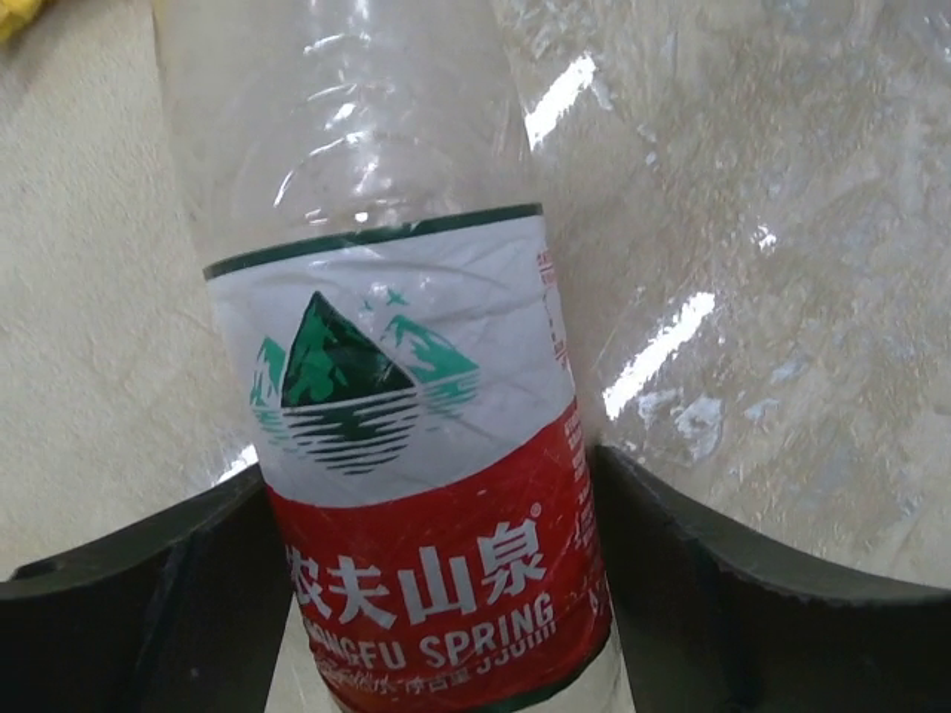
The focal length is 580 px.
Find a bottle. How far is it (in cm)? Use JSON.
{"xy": [348, 132], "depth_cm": 8.4}
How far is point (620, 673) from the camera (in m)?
0.164
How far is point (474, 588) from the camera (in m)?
0.092
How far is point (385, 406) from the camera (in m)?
0.086
